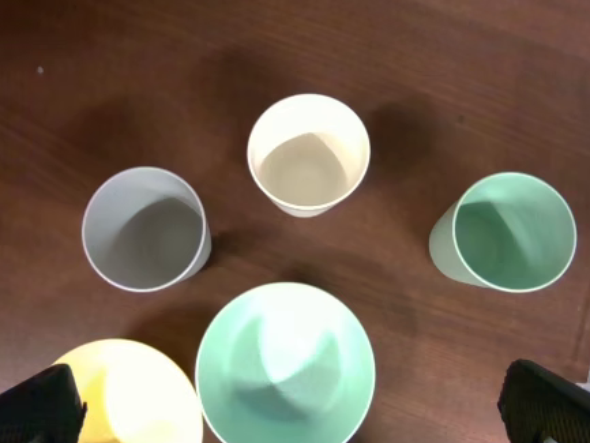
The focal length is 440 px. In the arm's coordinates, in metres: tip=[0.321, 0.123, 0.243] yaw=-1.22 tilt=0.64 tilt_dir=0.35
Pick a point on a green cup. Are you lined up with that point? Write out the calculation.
Green cup: pixel (286, 367)
Spot straight below the gripper: (292, 332)
Gap right in the image ≈ -0.004 m
Gap up in the image ≈ -0.026 m
Image right, in the arm's axes = (cos(yaw), sin(yaw)) = (cos(-1.22), sin(-1.22)) = (0.344, -0.939)
Image up, in the arm's axes = (-sin(yaw), cos(yaw)) = (0.939, 0.344)
Move = gap right × image right + gap up × image up = -0.004 × (0.344, -0.939) + (-0.026) × (0.939, 0.344) = (-0.026, -0.005) m
New position = tip + move = (0.321, 0.123) + (-0.026, -0.005) = (0.295, 0.118) m
Length of the move = √((-0.026)² + (-0.005)²) = 0.026 m
Lined up (within 0.02 m)? 0.026 ≥ 0.02, so no
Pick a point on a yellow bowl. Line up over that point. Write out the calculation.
Yellow bowl: pixel (141, 435)
Spot straight below the gripper: (292, 332)
Gap right in the image ≈ -0.114 m
Gap up in the image ≈ -0.078 m
Image right, in the arm's axes = (cos(yaw), sin(yaw)) = (cos(-1.22), sin(-1.22)) = (0.344, -0.939)
Image up, in the arm's axes = (-sin(yaw), cos(yaw)) = (0.939, 0.344)
Move = gap right × image right + gap up × image up = -0.114 × (0.344, -0.939) + (-0.078) × (0.939, 0.344) = (-0.112, 0.080) m
New position = tip + move = (0.321, 0.123) + (-0.112, 0.080) = (0.209, 0.203) m
Length of the move = √((-0.112)² + 0.080²) = 0.138 m
Lined up before moving (within 0.02 m)? 0.138 ≥ 0.02, so no
